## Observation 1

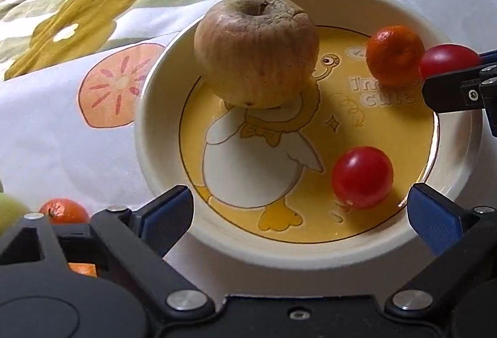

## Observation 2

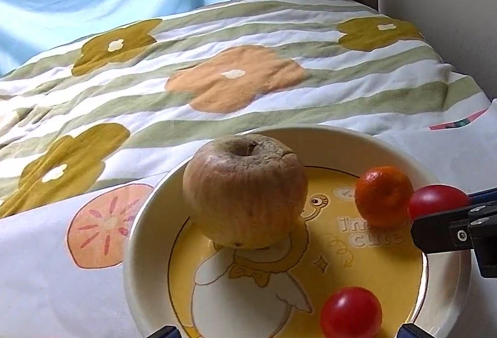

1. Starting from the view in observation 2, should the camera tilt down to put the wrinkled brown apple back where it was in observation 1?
yes
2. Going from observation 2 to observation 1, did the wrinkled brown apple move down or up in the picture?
up
